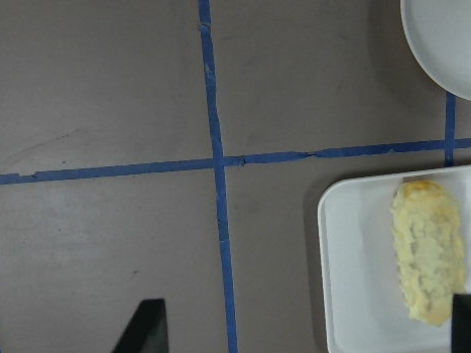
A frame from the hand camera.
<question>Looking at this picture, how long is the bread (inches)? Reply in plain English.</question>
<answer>About 6.0 inches.</answer>
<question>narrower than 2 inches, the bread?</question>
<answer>Nope</answer>
